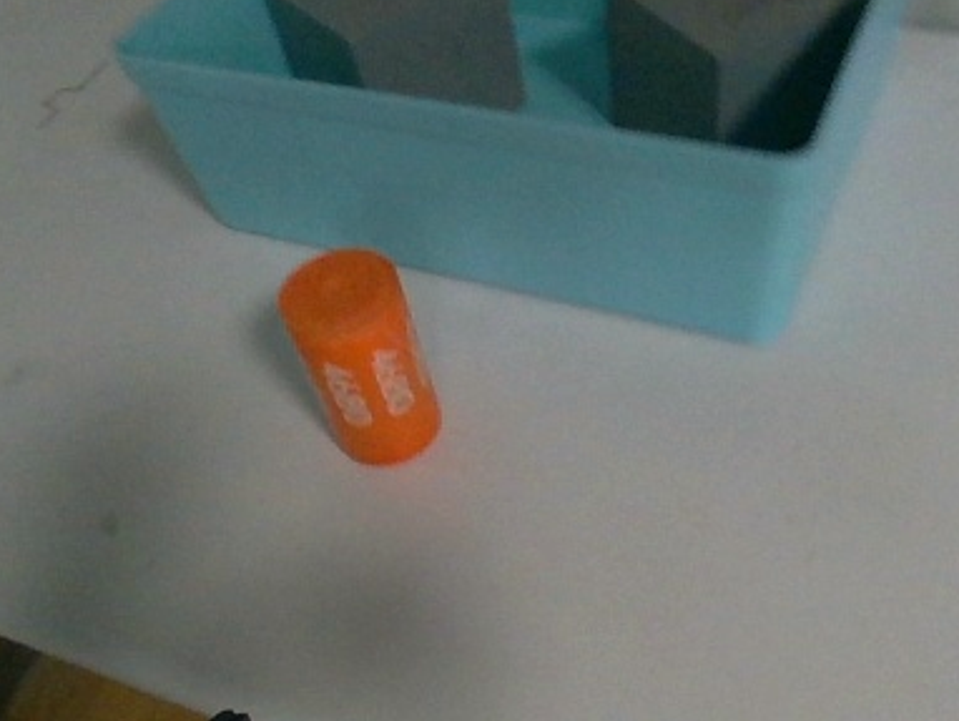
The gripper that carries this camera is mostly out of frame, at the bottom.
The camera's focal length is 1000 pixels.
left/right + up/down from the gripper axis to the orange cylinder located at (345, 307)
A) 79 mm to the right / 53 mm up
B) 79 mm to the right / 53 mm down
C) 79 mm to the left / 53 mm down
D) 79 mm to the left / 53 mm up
C)
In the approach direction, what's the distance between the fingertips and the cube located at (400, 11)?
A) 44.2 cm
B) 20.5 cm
A)
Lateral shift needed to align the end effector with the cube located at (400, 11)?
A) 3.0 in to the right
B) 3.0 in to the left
B)
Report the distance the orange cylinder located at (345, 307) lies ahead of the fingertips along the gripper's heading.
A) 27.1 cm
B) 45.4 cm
A)
